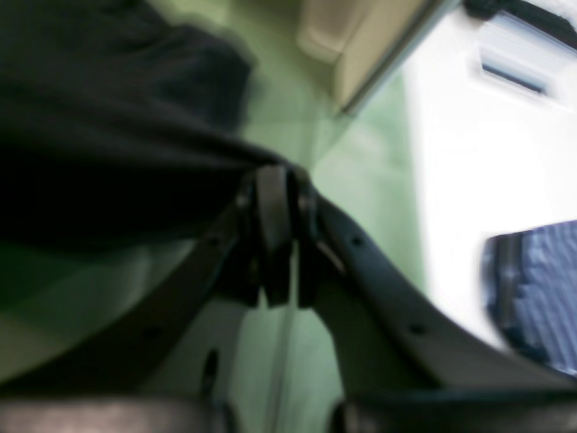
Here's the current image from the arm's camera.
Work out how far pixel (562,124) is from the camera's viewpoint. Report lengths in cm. The depth is 66 cm.
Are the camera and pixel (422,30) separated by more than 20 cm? Yes
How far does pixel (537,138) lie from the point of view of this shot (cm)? I'd say 60 cm.
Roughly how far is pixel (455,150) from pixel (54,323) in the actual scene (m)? Roughly 0.53 m in a straight line.
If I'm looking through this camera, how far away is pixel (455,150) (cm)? Close to 50 cm.
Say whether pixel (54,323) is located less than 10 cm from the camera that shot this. No
